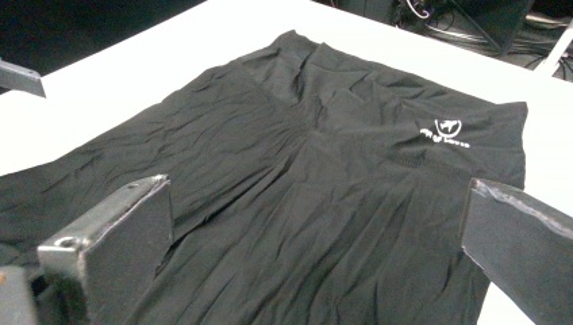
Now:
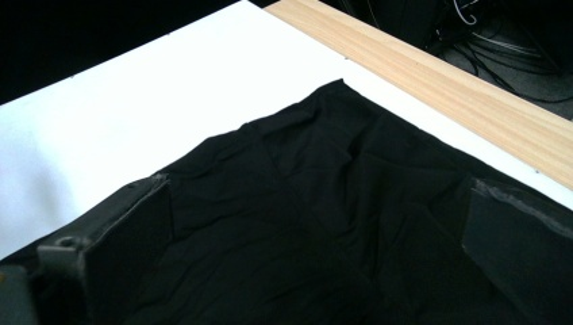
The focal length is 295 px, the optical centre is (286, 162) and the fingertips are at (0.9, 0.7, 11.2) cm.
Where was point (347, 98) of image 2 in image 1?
[297, 38]
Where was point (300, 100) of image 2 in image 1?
[268, 46]
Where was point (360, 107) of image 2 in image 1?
[307, 43]
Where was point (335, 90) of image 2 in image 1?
[289, 35]
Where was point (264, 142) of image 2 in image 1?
[243, 67]
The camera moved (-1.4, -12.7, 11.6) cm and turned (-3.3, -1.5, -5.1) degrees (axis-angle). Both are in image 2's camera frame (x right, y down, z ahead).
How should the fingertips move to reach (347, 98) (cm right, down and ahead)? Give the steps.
Match in image 1: (297, 38)
Lens distortion: small
Without the rotation = (297, 38) rotated by (3.3, 1.5, 5.1) degrees = (317, 19)
Disparity in y = 19 − 98 = -79 px
Pixels from centre = 19 − 162 = -143 px
Depth = (focal length × move down − pixels from centre × move ahead) ÷ disparity = (295 × (-12.7) − (-143) × 11.6) ÷ (-79) = (-3746.5 − (-1658.8)) ÷ (-79) = -2087.7 ÷ (-79) = 26.4 cm
Right of the camera = (x − centre x) × depth ÷ focal length = (347 − 286) × 26.4 ÷ 295 = 5.5 cm
Down from the camera = (y − centre y) × depth ÷ focal length = (98 − 162) × 26.4 ÷ 295 = -5.7 cm
Offset = (right, down, depth) − fingertips = (5.5, -5.7, 26.4) − (0.9, 0.7, 11.2) = (4.6, -6.4, 15.2) cm
Is that point where the fingertips would close? no
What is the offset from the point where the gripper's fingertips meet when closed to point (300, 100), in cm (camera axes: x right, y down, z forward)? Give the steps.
Match in image 1: (268, 46)
Lens distortion: small
Without the rotation = (268, 46) rotated by (3.3, 1.5, 5.1) degrees = (287, 25)
Disparity in y = 25 − 100 = -75 px
Pixels from centre = 25 − 162 = -137 px
Depth = (focal length × move down − pixels from centre × move ahead) ÷ disparity = (295 × (-12.7) − (-137) × 11.6) ÷ (-75) = (-3746.5 − (-1589.2)) ÷ (-75) = -2157.3 ÷ (-75) = 28.8 cm
Right of the camera = (x − centre x) × depth ÷ focal length = (300 − 286) × 28.8 ÷ 295 = 1.4 cm
Down from the camera = (y − centre y) × depth ÷ focal length = (100 − 162) × 28.8 ÷ 295 = -6.1 cm
Offset = (right, down, depth) − fingertips = (1.4, -6.1, 28.8) − (0.9, 0.7, 11.2) = (0.5, -6.8, 17.6) cm
Is that point where the fingertips would close? no
